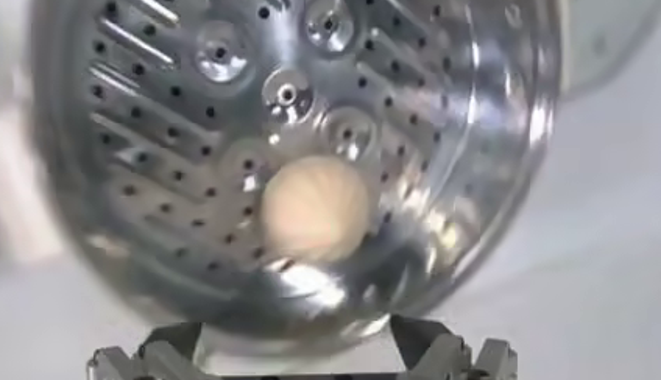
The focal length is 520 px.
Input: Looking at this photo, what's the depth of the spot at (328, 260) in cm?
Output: 32.8
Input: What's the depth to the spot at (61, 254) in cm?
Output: 25.6
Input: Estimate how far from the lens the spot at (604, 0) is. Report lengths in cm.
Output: 57.4
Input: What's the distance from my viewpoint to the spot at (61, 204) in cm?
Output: 24.4
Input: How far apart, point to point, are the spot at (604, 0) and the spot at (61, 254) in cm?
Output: 58.0
